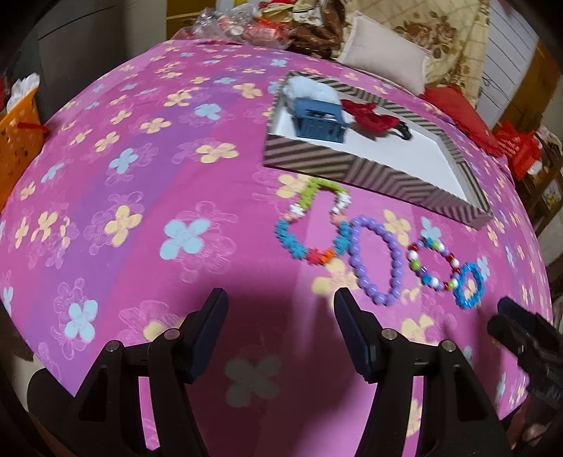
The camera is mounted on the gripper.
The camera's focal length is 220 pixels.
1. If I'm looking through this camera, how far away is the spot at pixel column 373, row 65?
0.616 meters
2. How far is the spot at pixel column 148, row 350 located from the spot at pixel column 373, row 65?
1.014 meters
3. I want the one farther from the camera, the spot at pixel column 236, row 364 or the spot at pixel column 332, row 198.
The spot at pixel column 332, row 198
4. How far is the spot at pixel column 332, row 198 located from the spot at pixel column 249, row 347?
0.146 meters
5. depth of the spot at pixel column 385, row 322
0.144 meters
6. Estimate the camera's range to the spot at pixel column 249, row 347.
0.123 meters
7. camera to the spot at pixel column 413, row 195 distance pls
0.203 meters
